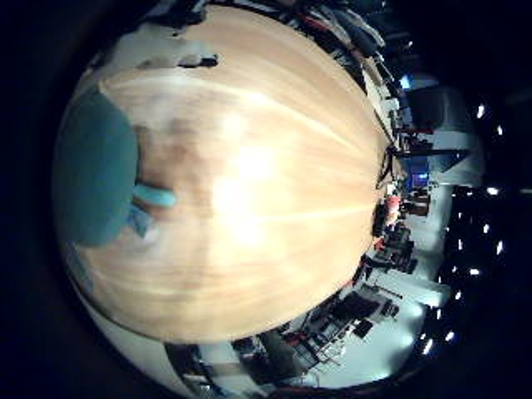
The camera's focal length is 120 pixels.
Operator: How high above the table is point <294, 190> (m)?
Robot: 0.000
